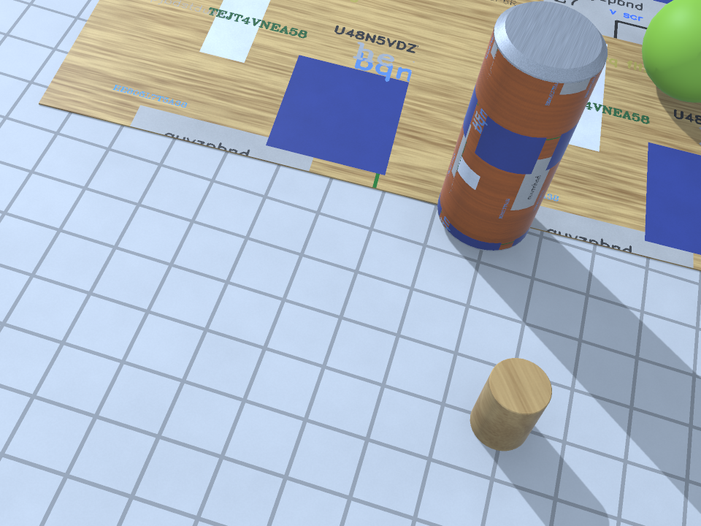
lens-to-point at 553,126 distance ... 45.1 centimeters
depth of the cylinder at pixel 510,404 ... 43.5 centimeters
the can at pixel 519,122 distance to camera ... 45.0 centimeters
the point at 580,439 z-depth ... 47.4 centimeters
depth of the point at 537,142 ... 45.9 centimeters
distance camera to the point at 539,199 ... 50.5 centimeters
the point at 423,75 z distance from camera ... 60.9 centimeters
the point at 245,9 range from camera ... 62.3 centimeters
